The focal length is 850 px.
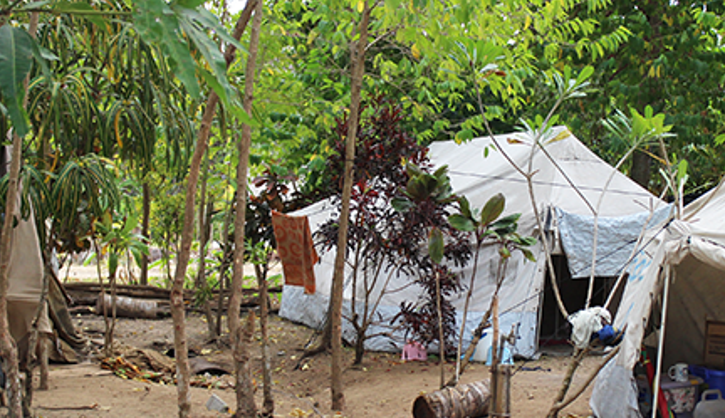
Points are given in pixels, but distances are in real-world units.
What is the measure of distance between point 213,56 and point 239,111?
2.01 feet

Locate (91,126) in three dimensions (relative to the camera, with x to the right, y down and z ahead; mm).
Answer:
(-1936, -585, 6212)

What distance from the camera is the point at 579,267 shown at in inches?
434

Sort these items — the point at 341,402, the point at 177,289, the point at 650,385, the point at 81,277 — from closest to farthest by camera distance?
the point at 177,289, the point at 650,385, the point at 341,402, the point at 81,277

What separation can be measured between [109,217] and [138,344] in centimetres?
339

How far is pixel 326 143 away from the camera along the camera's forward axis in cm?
1113

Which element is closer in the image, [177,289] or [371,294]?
[177,289]

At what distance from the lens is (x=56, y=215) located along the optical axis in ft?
21.2

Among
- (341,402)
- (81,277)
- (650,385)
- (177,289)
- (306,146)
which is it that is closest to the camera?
(177,289)

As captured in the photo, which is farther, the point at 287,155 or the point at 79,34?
the point at 287,155

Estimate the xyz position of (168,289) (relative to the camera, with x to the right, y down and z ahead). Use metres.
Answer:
(-3.44, 1.44, 15.23)

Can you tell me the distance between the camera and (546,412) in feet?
26.4

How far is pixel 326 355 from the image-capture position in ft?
36.8

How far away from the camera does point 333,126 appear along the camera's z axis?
10753 millimetres

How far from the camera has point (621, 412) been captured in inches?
270

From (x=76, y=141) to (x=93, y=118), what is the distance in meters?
0.28

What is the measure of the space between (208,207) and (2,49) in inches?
496

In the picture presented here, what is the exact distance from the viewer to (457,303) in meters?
11.6

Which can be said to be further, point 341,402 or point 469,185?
point 469,185

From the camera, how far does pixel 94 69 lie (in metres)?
6.45

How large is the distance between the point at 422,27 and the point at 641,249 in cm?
281

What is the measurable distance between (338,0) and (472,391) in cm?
377

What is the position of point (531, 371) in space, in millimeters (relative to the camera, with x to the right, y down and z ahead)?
(2051, 1979, 10187)
